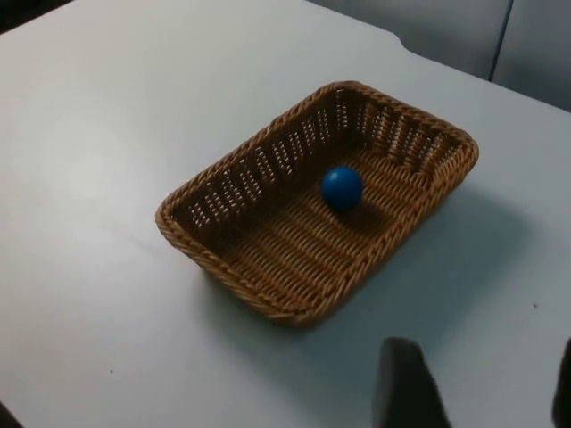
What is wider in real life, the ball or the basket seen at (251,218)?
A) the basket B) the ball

A

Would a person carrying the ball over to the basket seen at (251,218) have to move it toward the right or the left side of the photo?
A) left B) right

A

